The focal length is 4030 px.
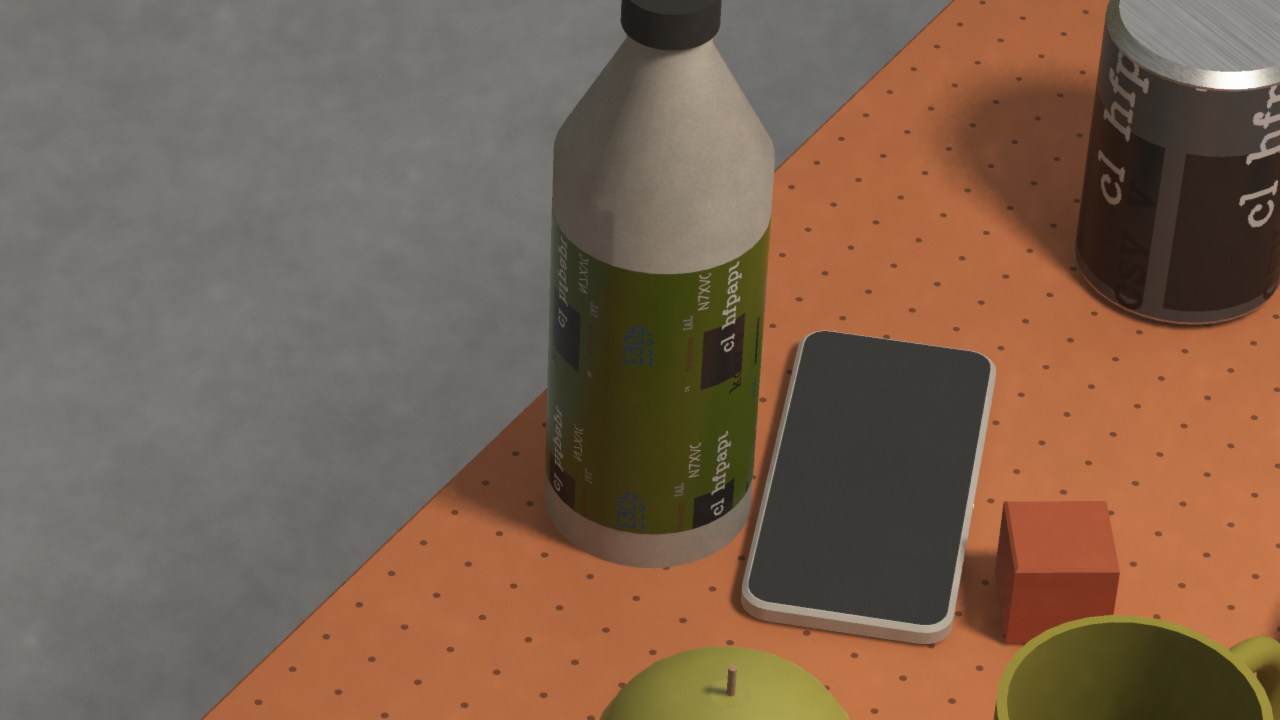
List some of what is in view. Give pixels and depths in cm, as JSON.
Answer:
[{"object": "phone", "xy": [871, 488], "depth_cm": 132.8}, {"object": "cube", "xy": [1054, 565], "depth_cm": 126.6}]

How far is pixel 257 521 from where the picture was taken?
8.225ft

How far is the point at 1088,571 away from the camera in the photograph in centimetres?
126.6

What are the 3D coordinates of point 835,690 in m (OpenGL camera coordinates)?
(0.062, -0.104, -1.268)

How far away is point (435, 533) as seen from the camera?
51.84 inches

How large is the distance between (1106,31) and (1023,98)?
0.145 metres

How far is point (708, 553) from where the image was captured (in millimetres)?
1312

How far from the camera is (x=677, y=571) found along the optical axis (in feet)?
4.287

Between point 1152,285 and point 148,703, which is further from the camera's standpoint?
point 148,703

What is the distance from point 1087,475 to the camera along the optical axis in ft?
4.427

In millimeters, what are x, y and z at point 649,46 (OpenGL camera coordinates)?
(3, 93, -1198)

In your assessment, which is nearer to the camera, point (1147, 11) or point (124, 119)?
point (1147, 11)

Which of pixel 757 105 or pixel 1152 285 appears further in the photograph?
pixel 757 105

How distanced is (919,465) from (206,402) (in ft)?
4.289

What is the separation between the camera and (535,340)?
2649mm

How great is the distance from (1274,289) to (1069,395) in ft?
0.304

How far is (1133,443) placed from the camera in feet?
4.470

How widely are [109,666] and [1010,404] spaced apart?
3.719 ft
